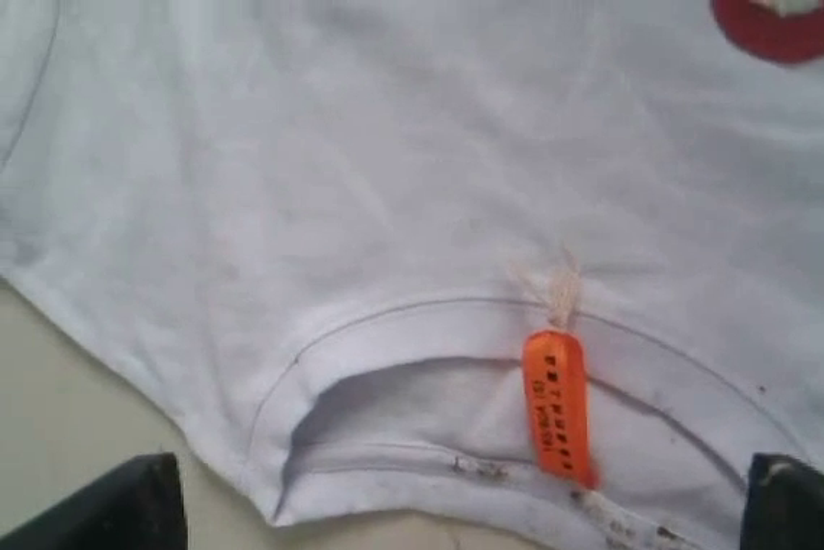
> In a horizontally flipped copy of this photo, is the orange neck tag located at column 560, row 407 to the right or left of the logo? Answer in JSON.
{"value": "right"}
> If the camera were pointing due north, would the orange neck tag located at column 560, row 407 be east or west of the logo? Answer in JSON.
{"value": "west"}
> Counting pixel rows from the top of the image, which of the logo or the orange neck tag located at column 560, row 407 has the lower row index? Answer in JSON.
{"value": "the logo"}
